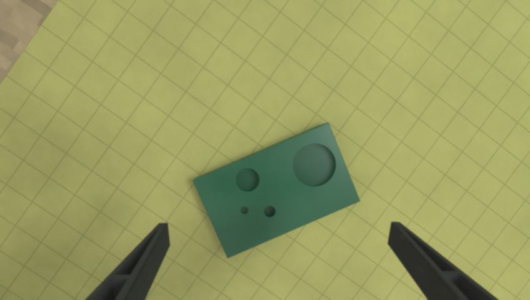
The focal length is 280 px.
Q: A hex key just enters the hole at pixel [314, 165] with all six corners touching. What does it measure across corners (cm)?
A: 3 centimetres.
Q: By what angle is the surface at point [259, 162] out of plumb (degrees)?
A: 90 deg.
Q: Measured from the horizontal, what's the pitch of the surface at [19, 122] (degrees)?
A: 0 deg.
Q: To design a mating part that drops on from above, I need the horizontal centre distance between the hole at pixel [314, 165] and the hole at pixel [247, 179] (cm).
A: 5 centimetres.
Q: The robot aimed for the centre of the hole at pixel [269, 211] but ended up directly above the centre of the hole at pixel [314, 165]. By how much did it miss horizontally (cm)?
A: 4 centimetres.
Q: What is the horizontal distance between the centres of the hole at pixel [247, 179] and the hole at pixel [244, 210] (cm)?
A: 2 centimetres.
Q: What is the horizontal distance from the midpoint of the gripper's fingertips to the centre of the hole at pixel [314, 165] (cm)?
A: 4 centimetres.
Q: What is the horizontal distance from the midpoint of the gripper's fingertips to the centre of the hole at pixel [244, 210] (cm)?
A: 2 centimetres.
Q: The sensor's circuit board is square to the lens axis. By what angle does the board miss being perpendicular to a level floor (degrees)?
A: 86 deg.
